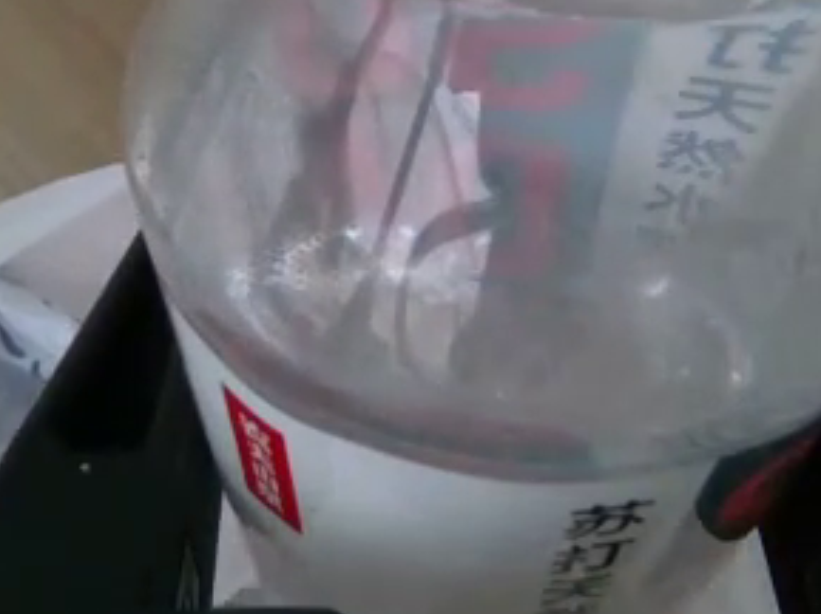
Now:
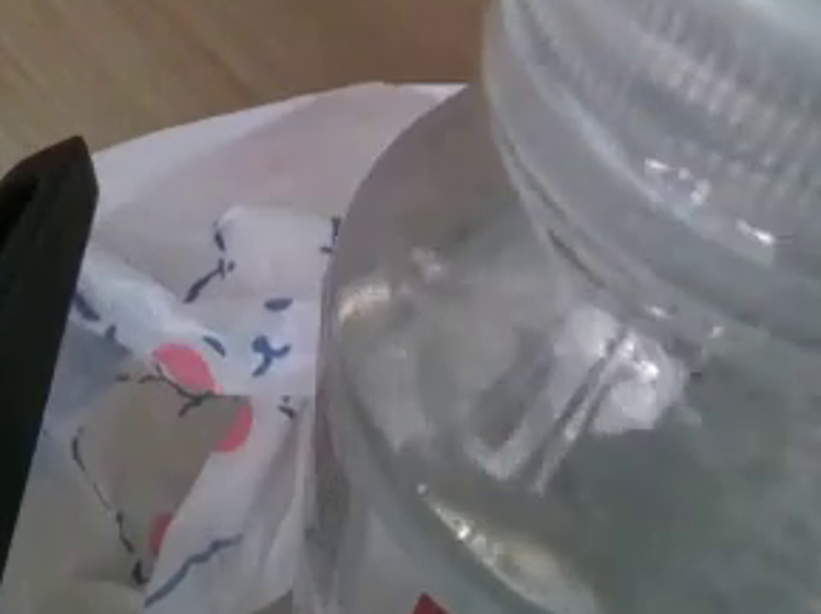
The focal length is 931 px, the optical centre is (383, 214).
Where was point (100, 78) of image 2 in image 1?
[17, 88]
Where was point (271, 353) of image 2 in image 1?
hidden
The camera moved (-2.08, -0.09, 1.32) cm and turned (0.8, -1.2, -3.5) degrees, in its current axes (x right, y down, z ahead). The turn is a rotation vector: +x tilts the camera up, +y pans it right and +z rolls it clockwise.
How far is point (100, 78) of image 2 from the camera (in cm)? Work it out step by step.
In image 1: (17, 88)
Lens distortion: small
With the camera's turn undone = (17, 88) rotated by (-0.8, 1.2, 3.5) degrees = (48, 81)
Shift in x = 48 - 100 = -52 px
Pixels from centre = 48 - 383 = -335 px
Depth = (focal length * move right - pixels from centre * move ahead) / shift = (931 * (-2.08) - (-335) * 1.32) / (-52) = (-1936.48 - (-442.2)) / (-52) = -1494.28 / (-52) = 28.7 cm
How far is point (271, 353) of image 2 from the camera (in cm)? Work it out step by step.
In image 1: hidden, so can't triangulate
Depth ~ 15.6 cm
